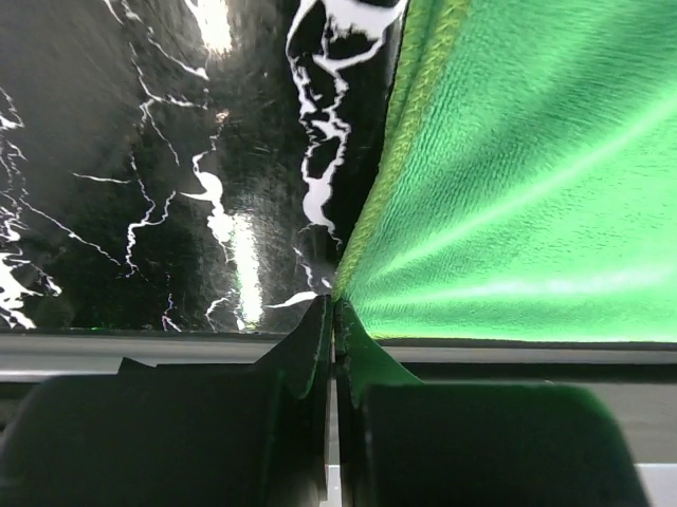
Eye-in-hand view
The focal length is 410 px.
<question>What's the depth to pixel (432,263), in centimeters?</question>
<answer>I'd estimate 14.3 centimeters.</answer>
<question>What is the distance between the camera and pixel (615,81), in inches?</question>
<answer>About 4.1 inches.</answer>
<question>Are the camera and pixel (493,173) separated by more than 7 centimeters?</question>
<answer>yes</answer>
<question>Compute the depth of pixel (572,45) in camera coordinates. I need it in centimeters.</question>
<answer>Approximately 9.8 centimeters.</answer>
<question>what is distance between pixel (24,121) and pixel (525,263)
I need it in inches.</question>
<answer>~6.3 inches</answer>
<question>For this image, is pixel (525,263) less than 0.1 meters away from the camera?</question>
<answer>no</answer>
